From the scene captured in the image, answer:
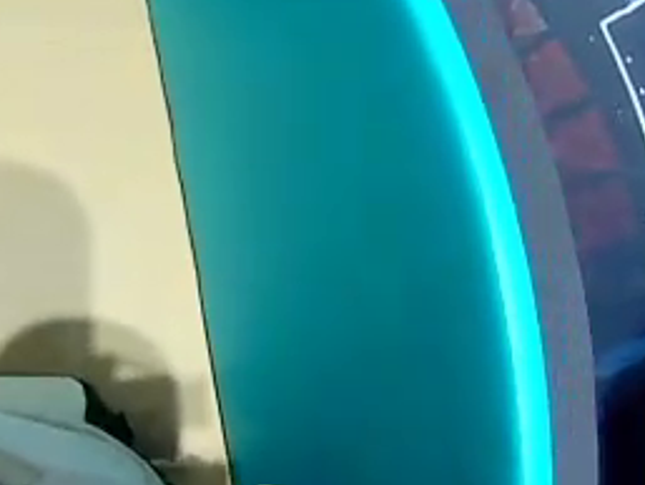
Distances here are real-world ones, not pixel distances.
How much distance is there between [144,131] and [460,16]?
0.259m

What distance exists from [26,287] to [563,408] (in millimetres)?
312

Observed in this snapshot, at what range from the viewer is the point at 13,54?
0.577 feet

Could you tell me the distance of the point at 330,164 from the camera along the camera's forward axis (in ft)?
0.385

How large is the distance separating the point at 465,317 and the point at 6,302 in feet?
0.482

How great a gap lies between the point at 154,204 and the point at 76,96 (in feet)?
0.176

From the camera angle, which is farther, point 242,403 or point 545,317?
point 545,317

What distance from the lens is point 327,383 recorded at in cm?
12.5

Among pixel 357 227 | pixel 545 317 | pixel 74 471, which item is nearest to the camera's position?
pixel 74 471

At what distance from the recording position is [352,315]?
115 mm

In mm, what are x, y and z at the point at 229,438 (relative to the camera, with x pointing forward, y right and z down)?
(181, -32, 70)

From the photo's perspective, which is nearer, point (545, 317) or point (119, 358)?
point (119, 358)

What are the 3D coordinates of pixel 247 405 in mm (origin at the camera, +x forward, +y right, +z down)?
(165, -23, 53)

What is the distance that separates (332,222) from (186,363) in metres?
0.096

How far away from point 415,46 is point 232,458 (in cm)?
15.0

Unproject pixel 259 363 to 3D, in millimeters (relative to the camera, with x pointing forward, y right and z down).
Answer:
(155, -18, 36)

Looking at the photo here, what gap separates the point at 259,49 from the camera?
0.136 meters

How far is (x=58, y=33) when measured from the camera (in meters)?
0.188

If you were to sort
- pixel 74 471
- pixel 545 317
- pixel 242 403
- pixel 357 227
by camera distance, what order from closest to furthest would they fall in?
pixel 74 471 < pixel 357 227 < pixel 242 403 < pixel 545 317

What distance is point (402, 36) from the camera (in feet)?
0.305

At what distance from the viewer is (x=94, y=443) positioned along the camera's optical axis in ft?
0.265

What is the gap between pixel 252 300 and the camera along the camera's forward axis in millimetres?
156

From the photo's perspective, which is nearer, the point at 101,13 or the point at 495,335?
the point at 495,335
